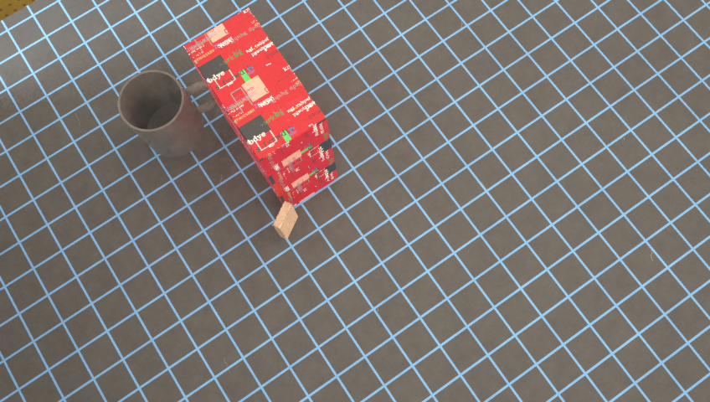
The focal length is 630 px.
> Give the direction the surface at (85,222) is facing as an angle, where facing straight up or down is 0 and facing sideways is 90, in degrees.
0°
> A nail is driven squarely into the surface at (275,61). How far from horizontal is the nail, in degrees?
90°
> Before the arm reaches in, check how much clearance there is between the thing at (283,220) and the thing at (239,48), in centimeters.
0.6 cm
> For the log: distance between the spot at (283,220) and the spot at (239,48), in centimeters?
19.3 cm
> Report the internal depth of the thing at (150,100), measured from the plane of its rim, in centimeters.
8.5 cm
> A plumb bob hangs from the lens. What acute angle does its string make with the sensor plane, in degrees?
75°
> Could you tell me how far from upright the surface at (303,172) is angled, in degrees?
0°
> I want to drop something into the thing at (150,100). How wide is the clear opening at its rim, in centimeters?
7.0 cm
